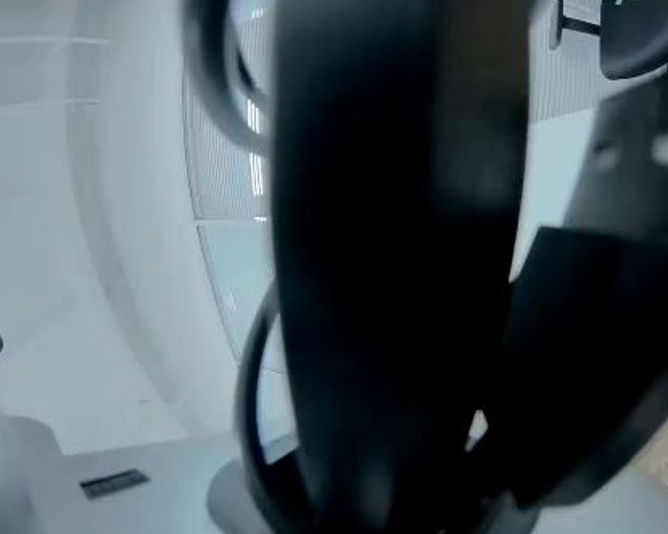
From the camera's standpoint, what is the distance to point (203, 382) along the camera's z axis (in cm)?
218.1

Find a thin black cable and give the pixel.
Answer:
(248,393)

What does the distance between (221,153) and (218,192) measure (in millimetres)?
207

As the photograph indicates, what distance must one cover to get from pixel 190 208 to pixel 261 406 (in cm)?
166.1

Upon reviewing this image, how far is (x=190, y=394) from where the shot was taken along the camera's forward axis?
8.060ft

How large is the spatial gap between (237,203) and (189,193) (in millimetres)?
389

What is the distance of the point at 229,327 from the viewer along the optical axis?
168.9 centimetres

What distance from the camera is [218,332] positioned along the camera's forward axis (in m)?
1.748

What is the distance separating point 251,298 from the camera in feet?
4.896

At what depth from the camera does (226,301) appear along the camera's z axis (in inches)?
63.04

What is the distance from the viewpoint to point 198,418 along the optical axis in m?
2.547

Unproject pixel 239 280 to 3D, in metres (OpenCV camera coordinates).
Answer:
(-0.581, 0.079, 1.483)

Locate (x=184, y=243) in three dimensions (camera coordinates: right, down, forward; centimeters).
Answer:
(-99.6, -15.9, 155.2)

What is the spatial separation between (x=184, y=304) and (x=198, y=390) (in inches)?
44.82

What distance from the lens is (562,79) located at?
50.8 cm
